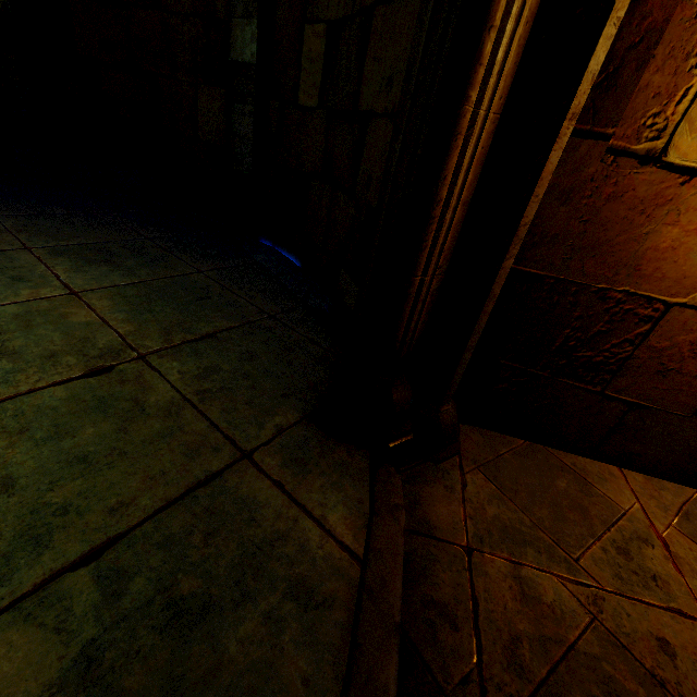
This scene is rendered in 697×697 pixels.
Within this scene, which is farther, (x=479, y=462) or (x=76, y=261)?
(x=76, y=261)

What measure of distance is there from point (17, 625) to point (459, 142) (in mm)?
2286

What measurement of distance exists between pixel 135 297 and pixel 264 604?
2652 millimetres

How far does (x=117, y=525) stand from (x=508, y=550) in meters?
1.80

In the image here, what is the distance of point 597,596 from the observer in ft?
5.34

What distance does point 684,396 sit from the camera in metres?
2.08

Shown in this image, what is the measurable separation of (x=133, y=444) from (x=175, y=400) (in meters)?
0.36

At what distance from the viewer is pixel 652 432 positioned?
2236mm

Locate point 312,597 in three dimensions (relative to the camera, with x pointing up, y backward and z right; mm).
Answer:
(-964, -1351, -141)

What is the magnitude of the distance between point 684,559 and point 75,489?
10.1 feet

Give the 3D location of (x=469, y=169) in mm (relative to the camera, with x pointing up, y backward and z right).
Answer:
(755, -1469, 512)

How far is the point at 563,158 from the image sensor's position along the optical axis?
1.66m

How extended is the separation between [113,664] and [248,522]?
0.59 meters

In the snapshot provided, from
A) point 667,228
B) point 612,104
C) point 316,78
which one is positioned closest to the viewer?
point 612,104

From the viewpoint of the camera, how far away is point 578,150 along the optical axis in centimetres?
163

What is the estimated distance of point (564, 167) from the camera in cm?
167

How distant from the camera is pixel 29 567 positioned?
126 cm

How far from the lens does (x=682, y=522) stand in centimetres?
211

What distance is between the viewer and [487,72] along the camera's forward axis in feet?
4.18

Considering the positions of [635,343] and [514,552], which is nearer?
[514,552]

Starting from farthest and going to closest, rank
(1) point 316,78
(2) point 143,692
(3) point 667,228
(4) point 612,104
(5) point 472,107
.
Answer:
1. (1) point 316,78
2. (3) point 667,228
3. (4) point 612,104
4. (5) point 472,107
5. (2) point 143,692

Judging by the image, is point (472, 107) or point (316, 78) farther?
point (316, 78)

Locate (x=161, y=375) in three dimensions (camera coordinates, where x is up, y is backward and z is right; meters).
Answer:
(-0.17, -2.24, -1.20)
